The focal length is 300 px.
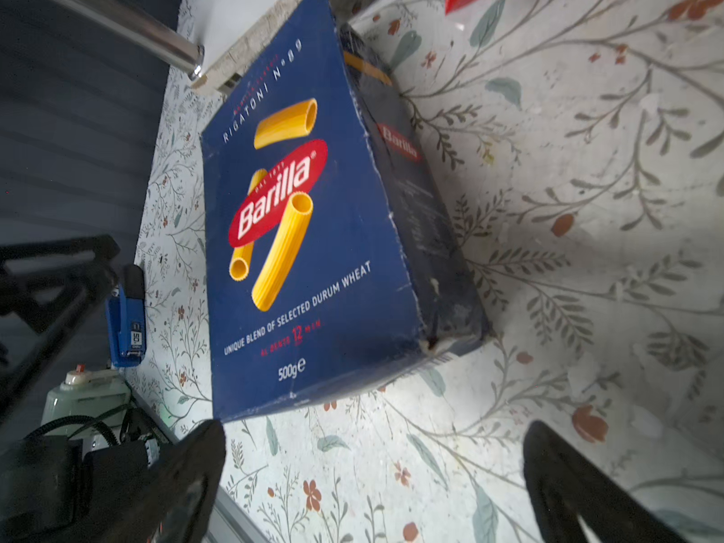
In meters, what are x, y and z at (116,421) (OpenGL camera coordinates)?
(-0.350, -0.201, -0.454)

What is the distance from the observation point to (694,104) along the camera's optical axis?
0.11 metres

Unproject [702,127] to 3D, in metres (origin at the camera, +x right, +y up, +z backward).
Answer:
(0.130, 0.051, -0.109)

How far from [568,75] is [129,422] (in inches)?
23.42

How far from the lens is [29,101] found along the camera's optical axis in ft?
1.62

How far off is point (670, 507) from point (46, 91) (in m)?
0.82

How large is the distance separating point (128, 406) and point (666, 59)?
0.64m

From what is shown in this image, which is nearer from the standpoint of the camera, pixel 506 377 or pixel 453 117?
pixel 506 377

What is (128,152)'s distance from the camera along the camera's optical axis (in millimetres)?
592

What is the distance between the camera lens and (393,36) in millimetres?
218

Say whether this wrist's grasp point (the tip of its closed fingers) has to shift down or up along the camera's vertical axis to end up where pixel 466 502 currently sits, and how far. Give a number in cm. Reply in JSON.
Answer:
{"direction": "down", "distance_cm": 5.8}

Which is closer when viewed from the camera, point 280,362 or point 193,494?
point 193,494

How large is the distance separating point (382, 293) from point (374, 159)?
52 mm

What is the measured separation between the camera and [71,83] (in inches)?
20.77

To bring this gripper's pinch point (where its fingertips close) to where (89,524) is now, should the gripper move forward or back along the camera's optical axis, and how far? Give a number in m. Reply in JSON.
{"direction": "back", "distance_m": 0.033}

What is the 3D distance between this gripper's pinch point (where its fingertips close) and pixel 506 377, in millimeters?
83

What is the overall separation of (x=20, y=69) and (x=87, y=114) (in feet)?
0.28

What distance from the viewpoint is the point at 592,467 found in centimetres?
7.0

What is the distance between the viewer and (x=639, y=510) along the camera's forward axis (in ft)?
0.19

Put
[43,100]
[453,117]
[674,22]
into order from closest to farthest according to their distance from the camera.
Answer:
[674,22]
[453,117]
[43,100]

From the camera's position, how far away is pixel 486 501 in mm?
144

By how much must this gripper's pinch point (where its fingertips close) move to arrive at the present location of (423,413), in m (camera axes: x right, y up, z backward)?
(0.032, -0.025, -0.074)

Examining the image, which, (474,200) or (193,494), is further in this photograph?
(474,200)

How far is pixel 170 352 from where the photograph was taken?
40.5 centimetres

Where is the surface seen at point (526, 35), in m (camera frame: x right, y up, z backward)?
(0.088, 0.118, -0.156)

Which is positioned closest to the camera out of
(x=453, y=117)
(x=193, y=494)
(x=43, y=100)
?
(x=193, y=494)

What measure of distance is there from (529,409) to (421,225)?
9.3 centimetres
